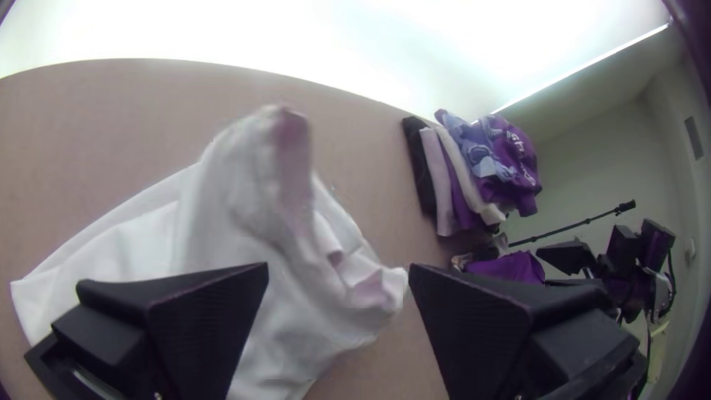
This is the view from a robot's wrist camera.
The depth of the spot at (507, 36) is 16.2in.
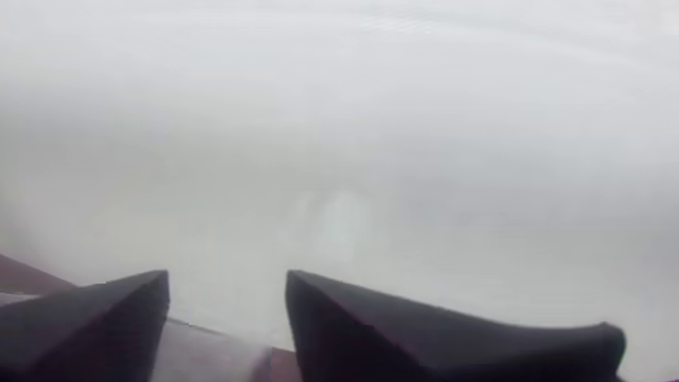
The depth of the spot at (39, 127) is 16.9in.
